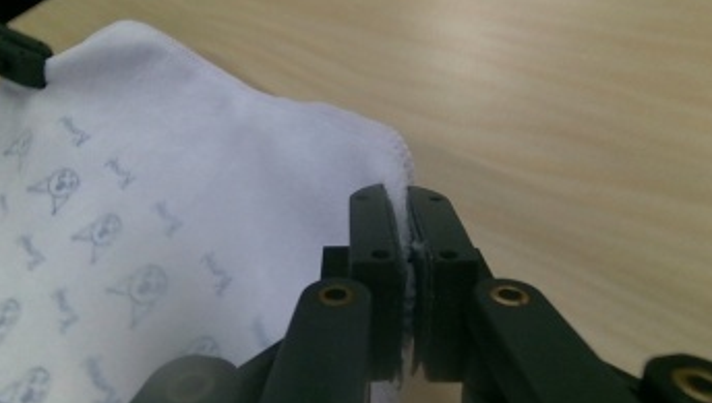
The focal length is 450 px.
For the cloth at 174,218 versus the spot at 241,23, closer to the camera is the cloth at 174,218.
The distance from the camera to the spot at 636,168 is 172 mm.
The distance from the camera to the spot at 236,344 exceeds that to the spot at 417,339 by 77 mm.
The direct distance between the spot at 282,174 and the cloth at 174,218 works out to 59 mm.
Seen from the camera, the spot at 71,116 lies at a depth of 264 mm.
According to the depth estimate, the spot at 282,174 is 191 mm from the camera.
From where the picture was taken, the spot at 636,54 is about 209 mm away.
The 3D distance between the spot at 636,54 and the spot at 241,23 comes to 262 mm.
